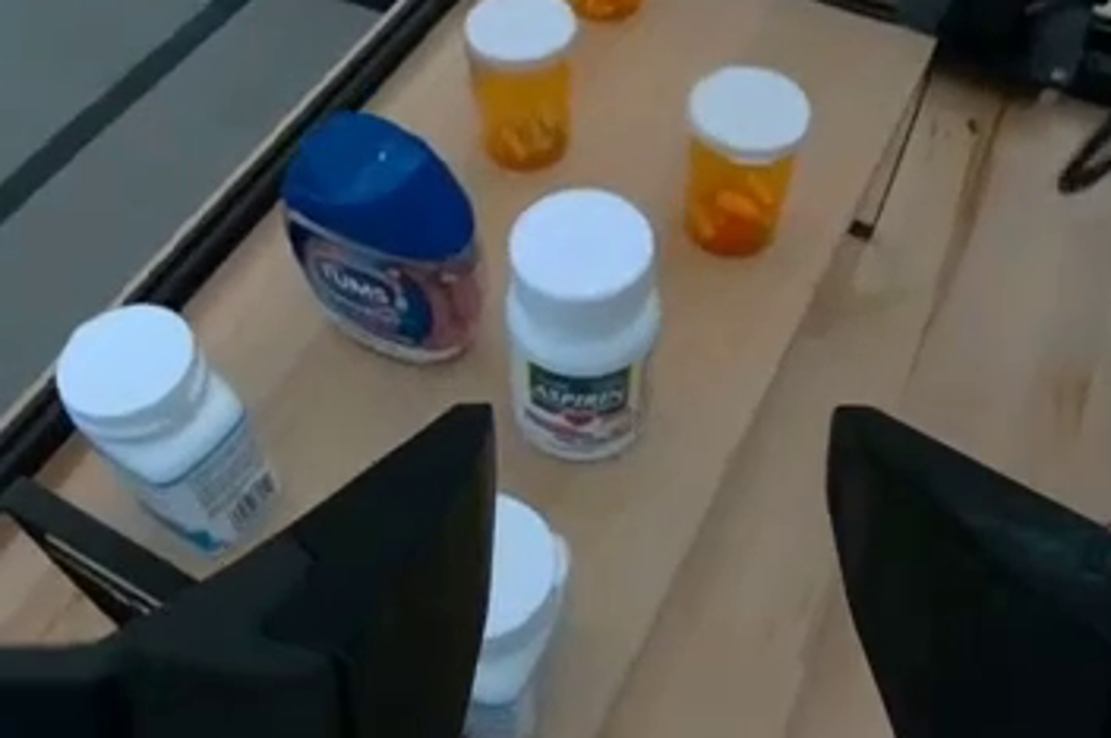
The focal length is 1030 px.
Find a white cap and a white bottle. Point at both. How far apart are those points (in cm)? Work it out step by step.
White cap: pixel (749, 102), depth ~ 38.0 cm
White bottle: pixel (153, 405), depth ~ 28.5 cm
Offset across the image ~ 20.8 cm
Depth offset = 38.0 - 28.5 = 9.5 cm
Total distance = sqrt(offset across the image**2 + depth offset**2) = sqrt(20.8**2 + 9.5**2) = 22.9 cm
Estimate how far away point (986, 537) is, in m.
0.075
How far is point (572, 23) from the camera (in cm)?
41.1
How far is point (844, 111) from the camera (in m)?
0.473
